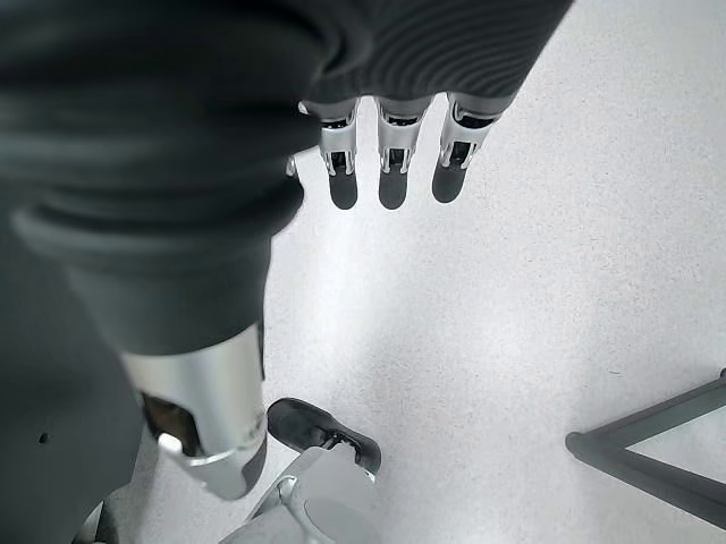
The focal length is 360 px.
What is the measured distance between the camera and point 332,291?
606 millimetres

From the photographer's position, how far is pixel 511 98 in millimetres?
101

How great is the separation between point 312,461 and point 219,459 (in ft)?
0.894

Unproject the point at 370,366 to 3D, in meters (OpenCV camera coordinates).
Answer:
(0.042, 0.125, 0.581)

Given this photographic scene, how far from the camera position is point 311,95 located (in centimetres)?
9.9

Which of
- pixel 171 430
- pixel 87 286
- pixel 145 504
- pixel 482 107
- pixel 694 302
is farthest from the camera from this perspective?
pixel 694 302

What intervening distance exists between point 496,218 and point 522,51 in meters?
0.604

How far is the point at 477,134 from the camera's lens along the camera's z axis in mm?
134

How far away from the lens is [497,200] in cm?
63.9

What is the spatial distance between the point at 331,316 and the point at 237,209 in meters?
0.540

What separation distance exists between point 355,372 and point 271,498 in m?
0.303

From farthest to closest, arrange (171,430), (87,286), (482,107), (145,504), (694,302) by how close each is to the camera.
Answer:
1. (694,302)
2. (145,504)
3. (482,107)
4. (171,430)
5. (87,286)

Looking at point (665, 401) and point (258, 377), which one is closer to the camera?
point (258, 377)

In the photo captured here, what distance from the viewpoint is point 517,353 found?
586mm

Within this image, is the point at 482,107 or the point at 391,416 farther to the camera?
the point at 391,416

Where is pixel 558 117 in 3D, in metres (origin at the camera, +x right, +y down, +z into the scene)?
(0.402, -0.325, 0.673)

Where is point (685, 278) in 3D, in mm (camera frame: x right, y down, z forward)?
(587, -21, 613)

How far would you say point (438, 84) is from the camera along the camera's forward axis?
3.36 inches

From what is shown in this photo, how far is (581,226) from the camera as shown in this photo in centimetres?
63.0

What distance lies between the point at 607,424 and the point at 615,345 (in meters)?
0.128

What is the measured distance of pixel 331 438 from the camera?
1.690 feet

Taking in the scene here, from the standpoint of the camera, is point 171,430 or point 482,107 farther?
point 482,107

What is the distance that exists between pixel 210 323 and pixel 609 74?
36.64 inches
